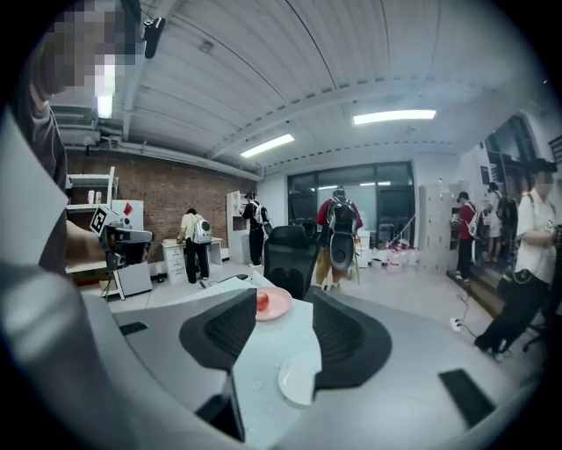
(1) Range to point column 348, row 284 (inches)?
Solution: Approximately 81.3 in.
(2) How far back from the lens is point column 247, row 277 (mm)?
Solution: Approximately 985 mm.
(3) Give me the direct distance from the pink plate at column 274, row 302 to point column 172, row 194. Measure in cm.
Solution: Approximately 316.5 cm.
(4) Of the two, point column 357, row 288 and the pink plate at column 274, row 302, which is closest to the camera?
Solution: The pink plate at column 274, row 302.
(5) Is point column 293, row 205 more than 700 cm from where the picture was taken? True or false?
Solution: False.
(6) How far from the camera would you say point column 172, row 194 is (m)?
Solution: Approximately 2.358 m.
